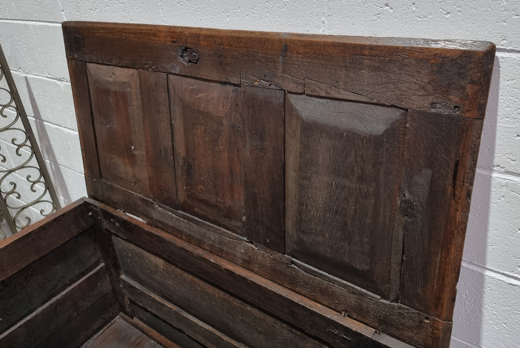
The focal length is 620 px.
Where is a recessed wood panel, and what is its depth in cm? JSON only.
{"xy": [343, 187], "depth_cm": 132.0}
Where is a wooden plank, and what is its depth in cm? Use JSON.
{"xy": [303, 62], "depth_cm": 127.5}
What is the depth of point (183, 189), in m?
1.647
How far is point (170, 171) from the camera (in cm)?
165.5
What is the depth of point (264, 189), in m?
1.449
